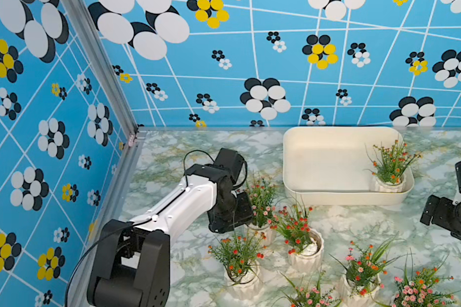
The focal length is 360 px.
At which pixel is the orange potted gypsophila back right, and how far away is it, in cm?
(390, 162), 99.7 cm
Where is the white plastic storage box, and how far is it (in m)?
(332, 166), 1.167 m
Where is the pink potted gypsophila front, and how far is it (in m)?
(310, 305), 0.736 m
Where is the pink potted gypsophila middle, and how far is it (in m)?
(361, 282), 0.783 m
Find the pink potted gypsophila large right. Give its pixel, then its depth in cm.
(420, 303), 71.4 cm
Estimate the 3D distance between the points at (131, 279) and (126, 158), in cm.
79.2
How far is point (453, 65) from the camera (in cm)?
108.3
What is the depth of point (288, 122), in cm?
125.1
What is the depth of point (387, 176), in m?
0.95
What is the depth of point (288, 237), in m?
0.85
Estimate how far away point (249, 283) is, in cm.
82.5
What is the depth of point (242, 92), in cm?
116.8
